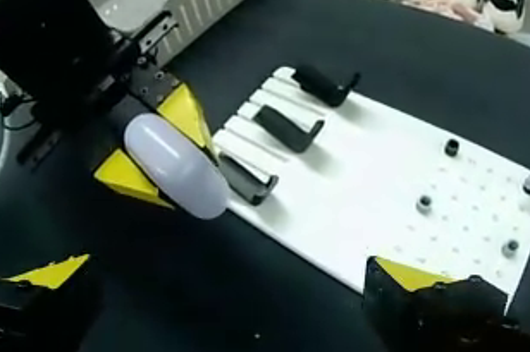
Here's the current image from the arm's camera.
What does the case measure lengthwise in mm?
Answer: Taking its longest dimension, the case measures about 56 mm.
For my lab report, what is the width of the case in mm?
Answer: The span of the case from edge to edge is 23 mm.
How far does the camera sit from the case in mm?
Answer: The z-distance from the camera to the case is 143 mm.
